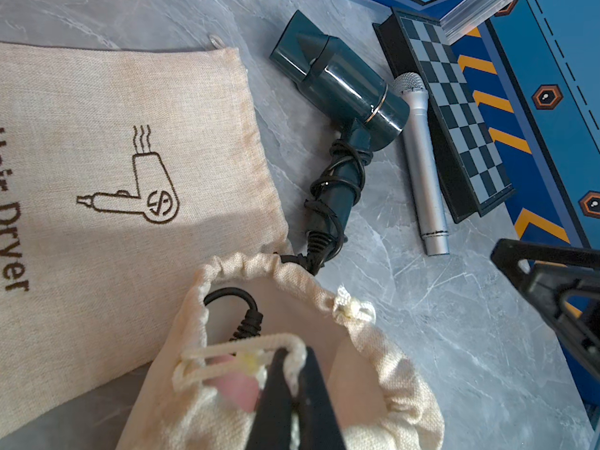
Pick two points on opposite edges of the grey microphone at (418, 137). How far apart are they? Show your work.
Actual size ≈ 23.1 cm
Edges: (406, 72), (440, 254)
Apparent size = √((440 − 406)² + (254 − 72)²) = 185 px
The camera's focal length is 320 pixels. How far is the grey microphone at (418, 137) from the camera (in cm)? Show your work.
Distance from the camera = focal length × actual size / apparent size = 320 × 23.1 / 185 = 40.0 cm
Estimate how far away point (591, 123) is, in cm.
55.9
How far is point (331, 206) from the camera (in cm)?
28.7
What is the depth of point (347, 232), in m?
0.341
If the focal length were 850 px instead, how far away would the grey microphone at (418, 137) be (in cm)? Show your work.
Distance from the camera = focal length × actual size / apparent size = 850 × 23.1 / 185 = 106.1 cm
